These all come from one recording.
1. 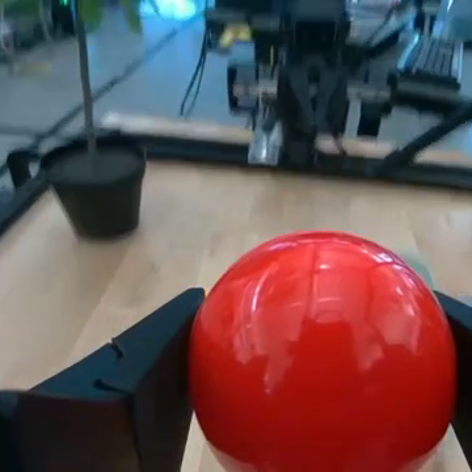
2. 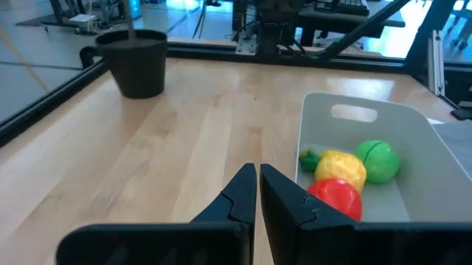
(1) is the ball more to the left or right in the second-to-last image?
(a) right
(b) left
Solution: (a)
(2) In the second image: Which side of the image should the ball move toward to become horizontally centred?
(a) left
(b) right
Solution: (a)
